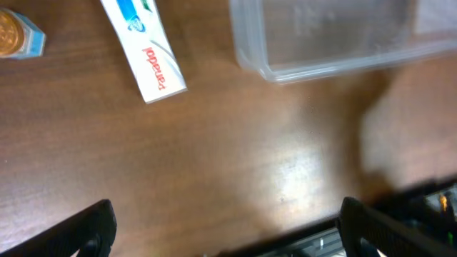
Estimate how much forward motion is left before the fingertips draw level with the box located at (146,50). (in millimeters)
188mm
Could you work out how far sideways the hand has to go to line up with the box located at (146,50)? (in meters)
0.09m left
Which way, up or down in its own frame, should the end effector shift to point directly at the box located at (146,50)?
up
